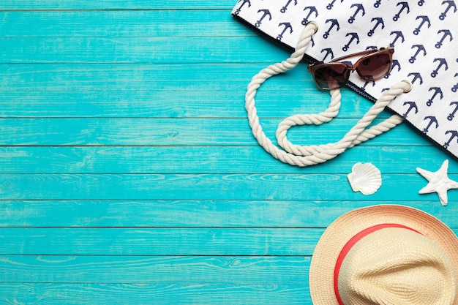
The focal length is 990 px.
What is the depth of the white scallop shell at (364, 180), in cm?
174.3
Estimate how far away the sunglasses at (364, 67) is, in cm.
172.9
